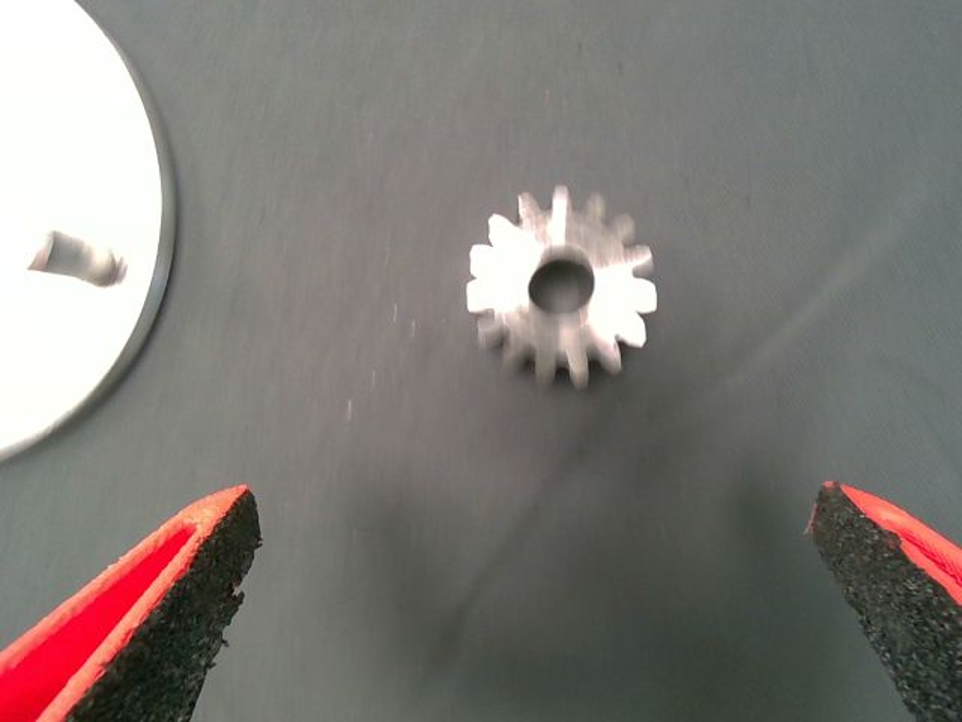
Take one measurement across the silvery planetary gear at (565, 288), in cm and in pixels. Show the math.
True span ≈ 4.0 cm
Opposite edges: (490, 241), (645, 337)
Span in the image = √((645 − 490)² + (337 − 241)²) = 182 px
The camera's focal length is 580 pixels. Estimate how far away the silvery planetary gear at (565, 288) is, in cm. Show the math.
Distance = focal length × true span ÷ span in the image = 580 × 4.0 ÷ 182 = 12.7 cm
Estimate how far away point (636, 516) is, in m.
0.151
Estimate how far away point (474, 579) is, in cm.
15.2
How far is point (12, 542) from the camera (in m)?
0.152
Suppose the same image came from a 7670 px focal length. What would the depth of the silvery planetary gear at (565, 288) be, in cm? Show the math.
Distance = focal length × true span ÷ span in the image = 7670 × 4.0 ÷ 182 = 168.6 cm
